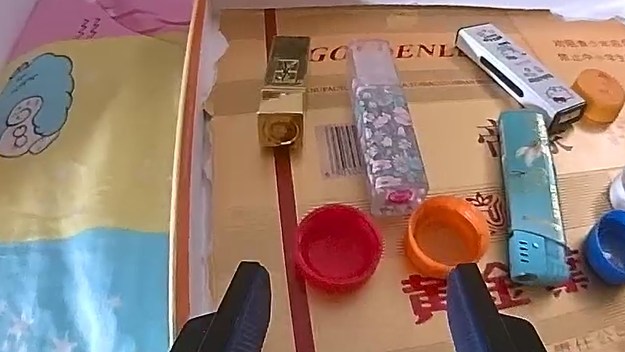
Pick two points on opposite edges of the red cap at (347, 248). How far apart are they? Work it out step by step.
Physical size ≈ 3.1 cm
Opposite edges: (295, 248), (382, 248)
Size in pixels = 382 - 295 = 87 px
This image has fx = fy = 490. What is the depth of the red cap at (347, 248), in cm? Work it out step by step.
Distance from the camera = focal length × physical size / size in pixels = 490 × 3.1 / 87 = 17.5 cm
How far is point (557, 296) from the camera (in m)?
0.172
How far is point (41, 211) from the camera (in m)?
0.172
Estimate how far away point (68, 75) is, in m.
0.225
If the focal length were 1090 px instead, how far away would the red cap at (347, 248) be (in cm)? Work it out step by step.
Distance from the camera = focal length × physical size / size in pixels = 1090 × 3.1 / 87 = 38.8 cm
